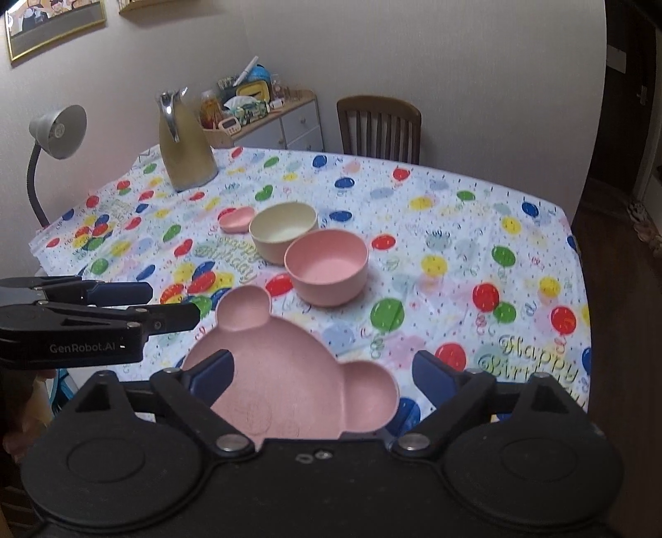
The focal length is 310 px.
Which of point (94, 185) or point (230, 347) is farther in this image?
point (94, 185)

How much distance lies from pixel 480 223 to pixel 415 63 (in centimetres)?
90.8

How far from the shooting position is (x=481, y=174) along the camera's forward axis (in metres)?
1.158

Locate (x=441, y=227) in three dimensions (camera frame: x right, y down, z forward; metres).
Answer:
(0.200, -0.092, 0.497)

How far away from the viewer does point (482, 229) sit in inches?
18.91

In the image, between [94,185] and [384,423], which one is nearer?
[384,423]

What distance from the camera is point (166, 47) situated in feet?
2.752

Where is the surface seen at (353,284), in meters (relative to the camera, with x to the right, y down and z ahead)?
(0.035, 0.004, 0.379)

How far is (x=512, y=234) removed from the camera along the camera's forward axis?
0.463 m

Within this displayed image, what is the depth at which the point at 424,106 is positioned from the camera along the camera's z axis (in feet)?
3.562

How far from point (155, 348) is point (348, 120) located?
1.285 metres

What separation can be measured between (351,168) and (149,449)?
27.73 inches

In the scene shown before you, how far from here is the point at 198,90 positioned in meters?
1.008

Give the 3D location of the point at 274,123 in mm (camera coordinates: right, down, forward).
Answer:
(-200, -625, 1092)

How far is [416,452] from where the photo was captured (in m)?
0.053

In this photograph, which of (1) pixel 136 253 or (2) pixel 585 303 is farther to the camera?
(1) pixel 136 253

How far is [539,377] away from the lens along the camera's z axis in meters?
0.076

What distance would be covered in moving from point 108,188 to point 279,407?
85.7cm

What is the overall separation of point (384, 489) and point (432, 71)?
1329 mm

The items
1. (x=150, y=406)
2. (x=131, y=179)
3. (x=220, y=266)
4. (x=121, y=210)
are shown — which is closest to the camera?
(x=150, y=406)

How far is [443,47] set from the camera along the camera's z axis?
0.863 metres

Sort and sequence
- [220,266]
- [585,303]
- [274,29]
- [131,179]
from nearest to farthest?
[585,303], [220,266], [131,179], [274,29]

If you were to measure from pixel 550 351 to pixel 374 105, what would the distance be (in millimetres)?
1188
